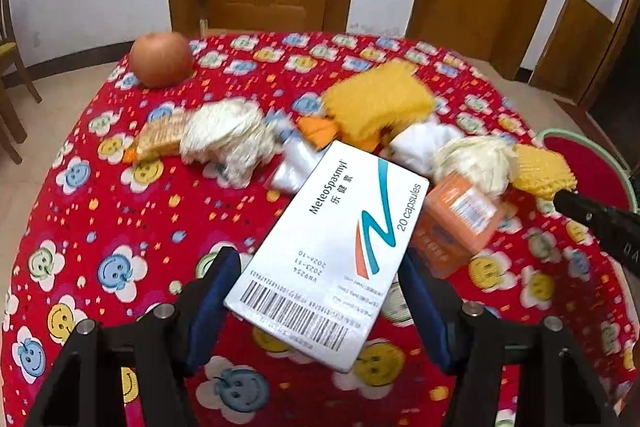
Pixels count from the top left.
Work out how far the white box seen at (316, 283) is from the orange carton seen at (459, 218). Measure in m. Roughly 0.091 m.
Would you say the white box or the orange carton is farther from the camera? The orange carton.
I'm about to grab the white box. How wide is it, in m? Roughly 0.047 m.
